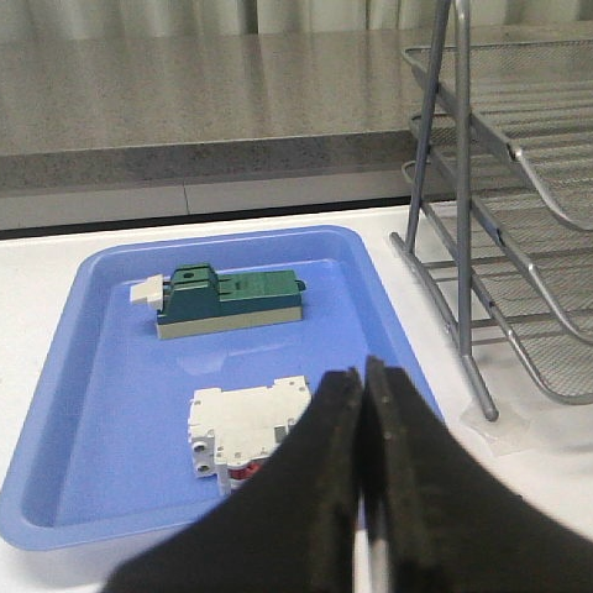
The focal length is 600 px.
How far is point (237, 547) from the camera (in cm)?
6.1
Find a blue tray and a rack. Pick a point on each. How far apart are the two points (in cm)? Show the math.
Blue tray: pixel (99, 470), depth ≈ 39.4 cm
Rack: pixel (566, 130), depth ≈ 50.0 cm
Offset in the image plane ≈ 41.6 cm
Depth offset = 50.0 - 39.4 = 10.6 cm
Straight-line distance = sqrt(offset in the image plane^2 + depth offset^2) = sqrt(41.6^2 + 10.6^2) = 42.9 cm
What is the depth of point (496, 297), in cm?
53.3
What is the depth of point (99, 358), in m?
0.491
